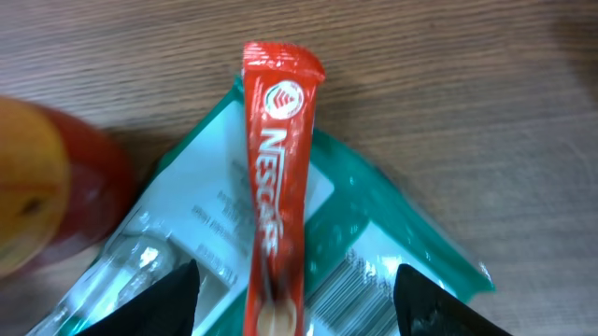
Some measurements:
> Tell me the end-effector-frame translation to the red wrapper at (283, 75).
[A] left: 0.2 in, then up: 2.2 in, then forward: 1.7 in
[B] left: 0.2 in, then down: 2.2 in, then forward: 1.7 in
A
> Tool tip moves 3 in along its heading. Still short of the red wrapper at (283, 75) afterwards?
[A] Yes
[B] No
B
